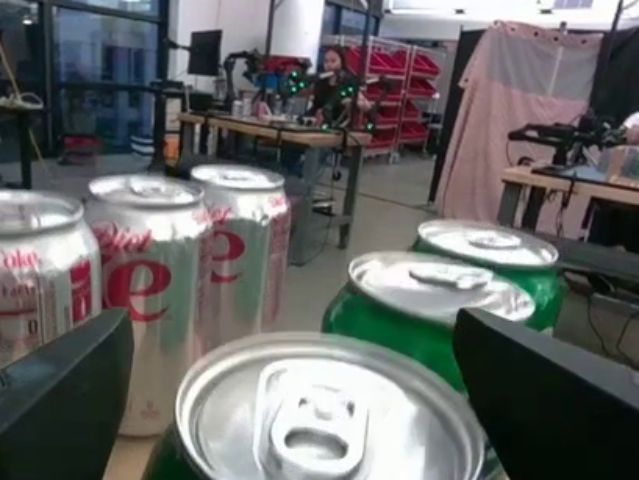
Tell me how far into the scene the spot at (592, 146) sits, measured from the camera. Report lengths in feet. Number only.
9.0
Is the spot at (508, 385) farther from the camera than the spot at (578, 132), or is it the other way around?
spot at (578, 132)
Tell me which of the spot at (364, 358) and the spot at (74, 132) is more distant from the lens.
spot at (74, 132)
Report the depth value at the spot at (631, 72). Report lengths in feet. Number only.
12.4
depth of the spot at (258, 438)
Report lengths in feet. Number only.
0.3
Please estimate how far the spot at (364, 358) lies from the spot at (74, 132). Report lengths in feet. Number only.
16.1
